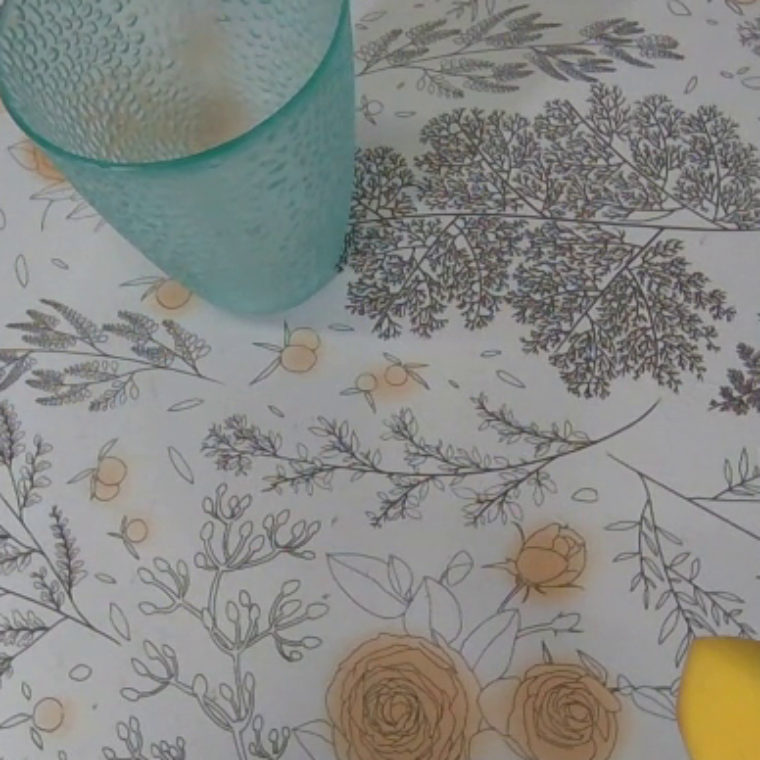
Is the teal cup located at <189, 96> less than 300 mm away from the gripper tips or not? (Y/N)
Y

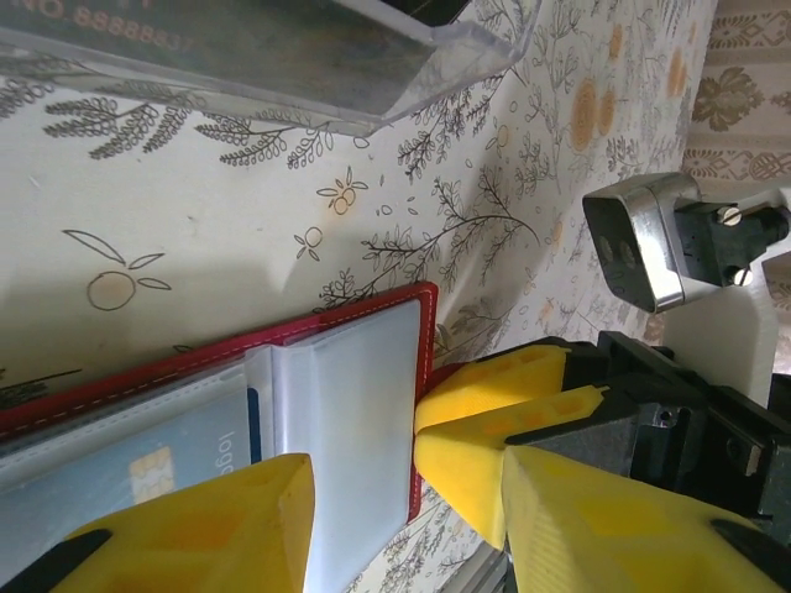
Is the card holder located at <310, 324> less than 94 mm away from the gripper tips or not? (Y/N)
Y

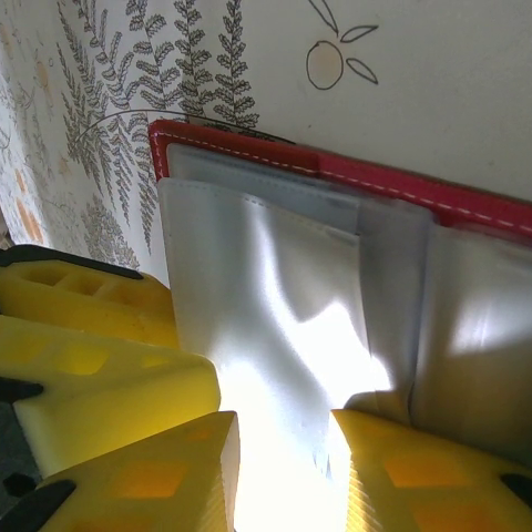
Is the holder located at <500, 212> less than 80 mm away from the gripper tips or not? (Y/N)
Y

